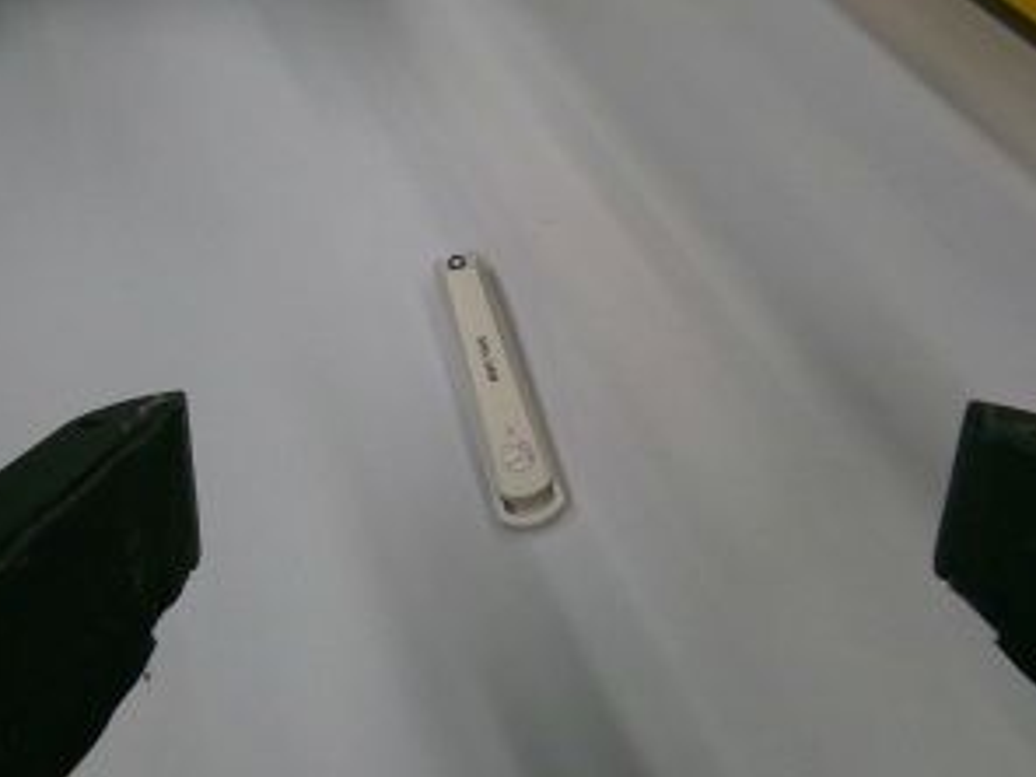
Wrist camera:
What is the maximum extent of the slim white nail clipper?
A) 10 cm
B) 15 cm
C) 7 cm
C
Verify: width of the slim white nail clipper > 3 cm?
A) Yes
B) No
B
